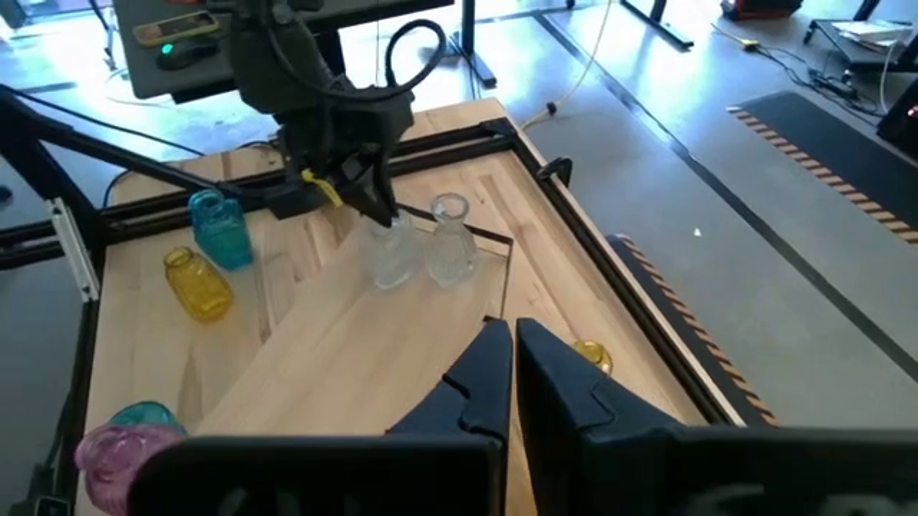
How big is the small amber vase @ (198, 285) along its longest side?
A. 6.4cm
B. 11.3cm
B
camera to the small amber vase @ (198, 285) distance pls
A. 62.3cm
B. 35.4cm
A
